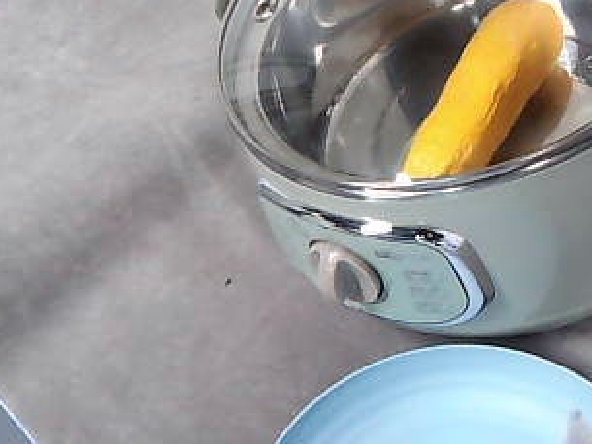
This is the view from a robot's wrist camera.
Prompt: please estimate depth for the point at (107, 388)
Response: 529 millimeters

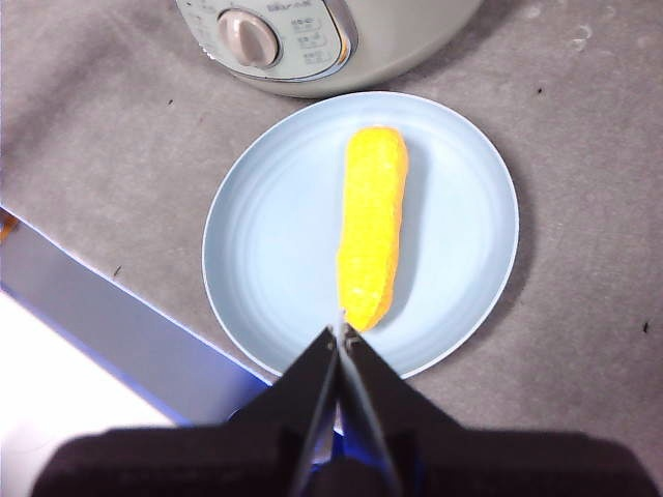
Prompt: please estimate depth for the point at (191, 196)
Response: 366 millimeters

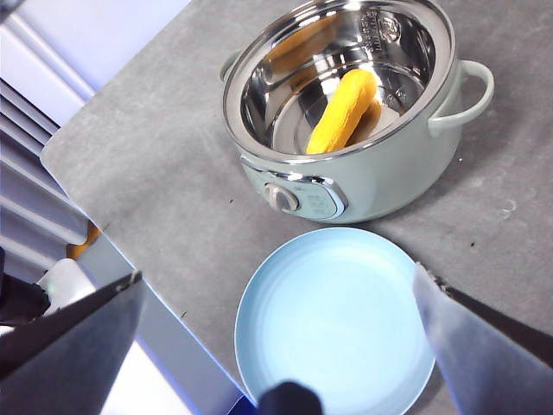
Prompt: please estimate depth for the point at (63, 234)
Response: 1614 millimeters

